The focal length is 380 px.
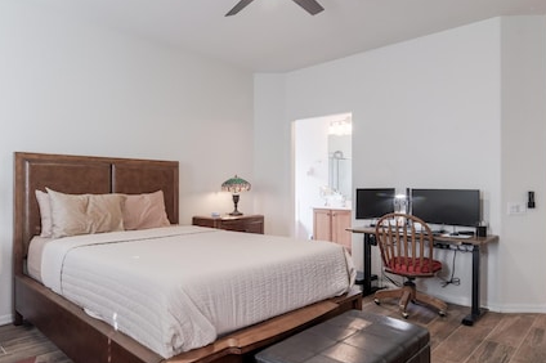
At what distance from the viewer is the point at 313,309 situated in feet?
7.96

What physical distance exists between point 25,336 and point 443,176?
13.7ft

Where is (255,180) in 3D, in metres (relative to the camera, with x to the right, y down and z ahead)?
(-0.27, -0.01, 5.48)

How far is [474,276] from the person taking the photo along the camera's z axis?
371cm

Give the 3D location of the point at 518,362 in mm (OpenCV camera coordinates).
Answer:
(1629, 1222, 2868)

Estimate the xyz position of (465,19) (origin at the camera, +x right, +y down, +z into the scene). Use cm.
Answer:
(183, -157, 400)

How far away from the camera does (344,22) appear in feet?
12.8

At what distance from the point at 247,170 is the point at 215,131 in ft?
2.52

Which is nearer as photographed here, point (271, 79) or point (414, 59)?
point (414, 59)

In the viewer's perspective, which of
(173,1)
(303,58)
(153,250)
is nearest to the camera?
(153,250)

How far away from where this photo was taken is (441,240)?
12.4ft

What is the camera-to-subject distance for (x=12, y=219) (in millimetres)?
3079

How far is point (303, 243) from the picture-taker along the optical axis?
9.16 ft

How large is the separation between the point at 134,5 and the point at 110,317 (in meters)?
2.68

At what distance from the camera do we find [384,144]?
15.4 ft

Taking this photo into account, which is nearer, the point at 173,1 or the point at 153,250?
the point at 153,250

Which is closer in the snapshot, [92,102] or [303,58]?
[92,102]

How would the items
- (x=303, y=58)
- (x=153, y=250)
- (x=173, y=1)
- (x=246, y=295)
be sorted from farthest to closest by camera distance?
(x=303, y=58), (x=173, y=1), (x=153, y=250), (x=246, y=295)

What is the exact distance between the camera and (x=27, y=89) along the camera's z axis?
3.18 meters

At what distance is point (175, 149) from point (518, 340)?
3.61 metres

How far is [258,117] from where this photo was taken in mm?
5530

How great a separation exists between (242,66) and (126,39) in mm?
1714

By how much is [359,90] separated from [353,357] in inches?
146
